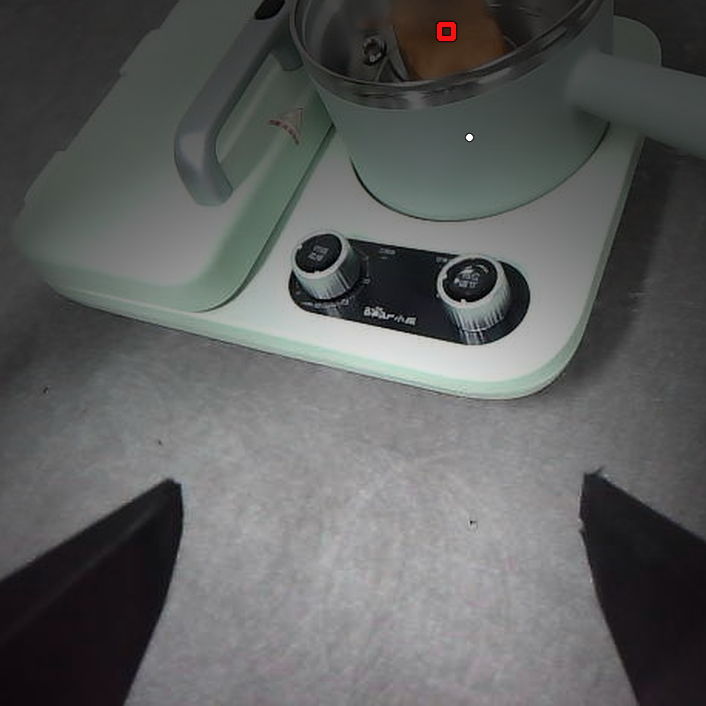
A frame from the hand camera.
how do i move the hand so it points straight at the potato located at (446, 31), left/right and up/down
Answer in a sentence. The alignment correction needed for the potato located at (446, 31) in the gripper frame is 3.1 cm right and 8.6 cm up.
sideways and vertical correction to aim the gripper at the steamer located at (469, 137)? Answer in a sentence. To aim the arm at the steamer located at (469, 137), jog it 4.1 cm right and 4.0 cm up.
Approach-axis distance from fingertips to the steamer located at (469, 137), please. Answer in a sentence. The fingertips would draw level with the steamer located at (469, 137) after a forward move of 23.1 cm.
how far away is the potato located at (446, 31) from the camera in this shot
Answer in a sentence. The camera is separated from the potato located at (446, 31) by 33.0 cm.
